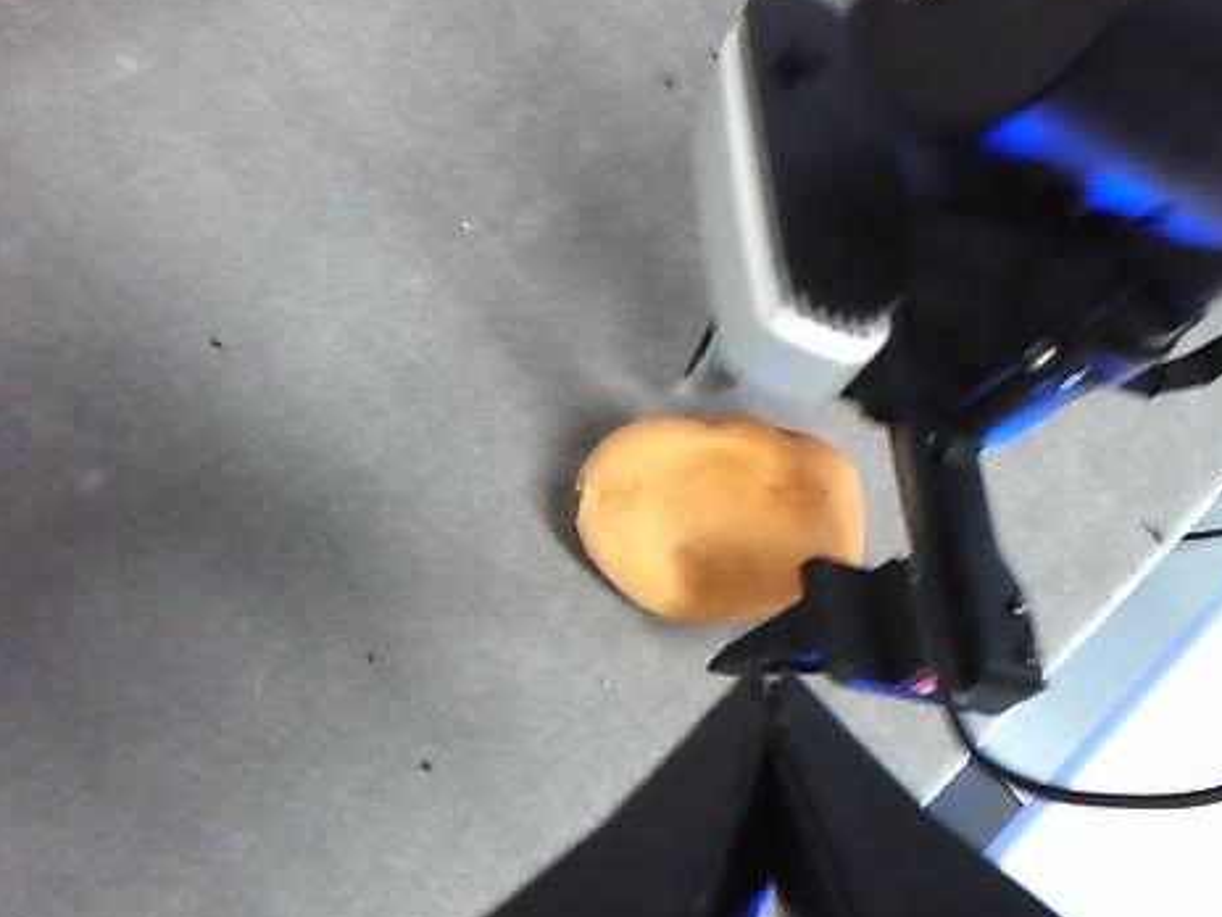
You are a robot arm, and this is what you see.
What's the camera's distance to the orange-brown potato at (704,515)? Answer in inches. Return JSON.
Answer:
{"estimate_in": 14.5}
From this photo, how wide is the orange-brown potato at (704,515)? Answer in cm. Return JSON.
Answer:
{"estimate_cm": 6.4}
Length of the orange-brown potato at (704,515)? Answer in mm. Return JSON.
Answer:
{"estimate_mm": 93}
